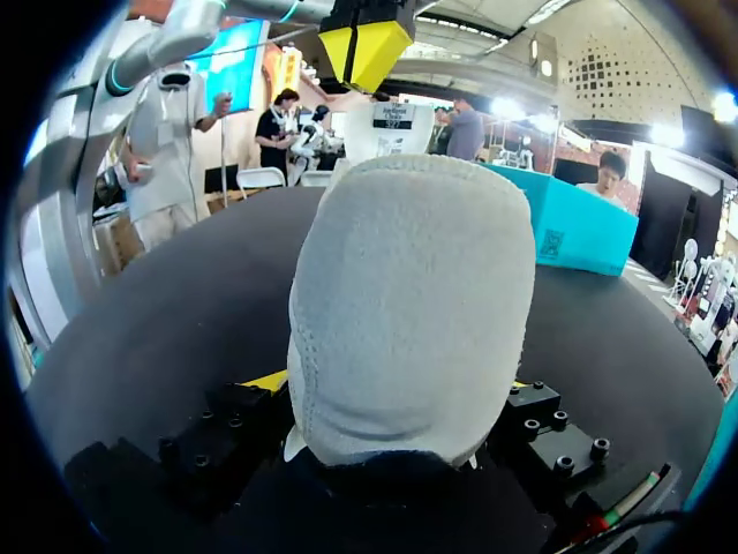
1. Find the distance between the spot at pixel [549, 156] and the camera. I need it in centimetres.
About 406.7 centimeters
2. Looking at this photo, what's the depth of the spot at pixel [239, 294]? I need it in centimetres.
About 20.4 centimeters
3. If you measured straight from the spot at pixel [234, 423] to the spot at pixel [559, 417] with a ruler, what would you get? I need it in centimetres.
About 10.5 centimeters
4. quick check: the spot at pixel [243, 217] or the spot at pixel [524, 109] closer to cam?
The spot at pixel [243, 217]
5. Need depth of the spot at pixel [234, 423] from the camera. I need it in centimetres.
About 5.5 centimeters
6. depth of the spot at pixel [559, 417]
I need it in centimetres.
About 5.7 centimeters
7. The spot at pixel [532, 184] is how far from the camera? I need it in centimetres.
About 30.9 centimeters
